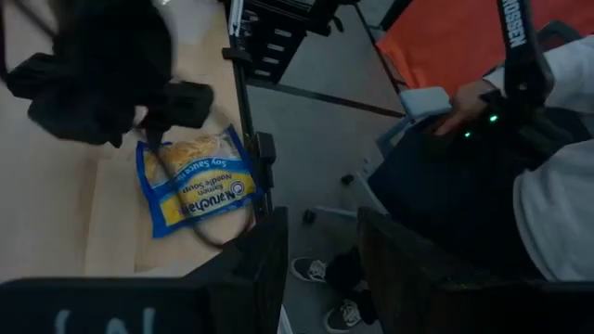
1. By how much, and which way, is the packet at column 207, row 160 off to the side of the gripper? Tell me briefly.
Around 0.135 meters left.
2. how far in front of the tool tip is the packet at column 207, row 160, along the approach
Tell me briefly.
0.288 meters ahead.
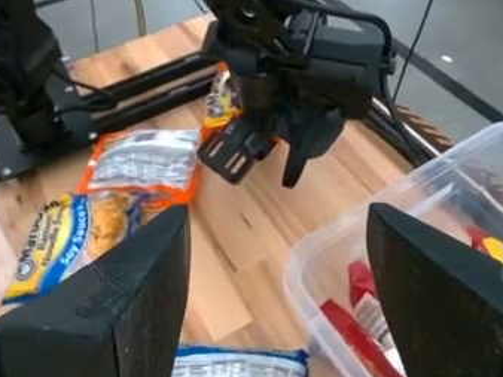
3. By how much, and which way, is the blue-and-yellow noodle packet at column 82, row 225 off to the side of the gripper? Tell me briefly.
Around 0.163 meters left.
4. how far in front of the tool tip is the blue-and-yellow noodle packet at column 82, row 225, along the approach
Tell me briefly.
0.314 meters ahead.
